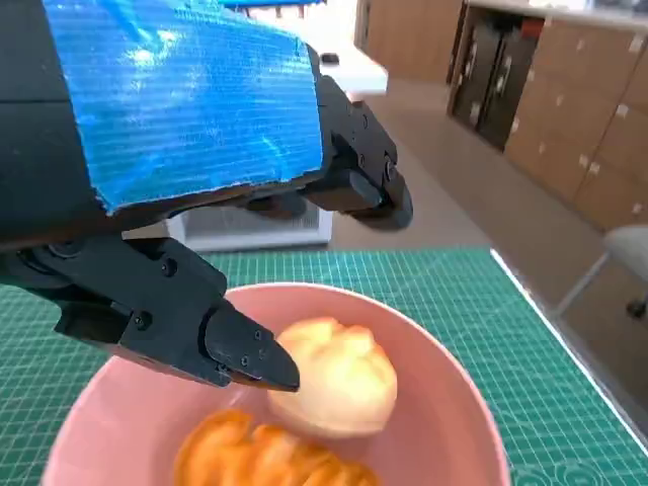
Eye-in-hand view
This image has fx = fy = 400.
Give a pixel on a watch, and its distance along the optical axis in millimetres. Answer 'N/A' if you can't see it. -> N/A
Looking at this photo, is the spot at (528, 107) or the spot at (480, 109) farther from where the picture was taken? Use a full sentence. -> When the spot at (528, 107) and the spot at (480, 109) are compared by camera distance, the farther is the spot at (480, 109).
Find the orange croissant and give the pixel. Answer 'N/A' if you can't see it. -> (254, 459)
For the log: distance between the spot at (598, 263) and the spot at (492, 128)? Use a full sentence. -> A straight line from the spot at (598, 263) to the spot at (492, 128) would be 1780 mm long.
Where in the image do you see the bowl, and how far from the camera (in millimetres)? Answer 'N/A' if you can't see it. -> (451, 410), 210 mm
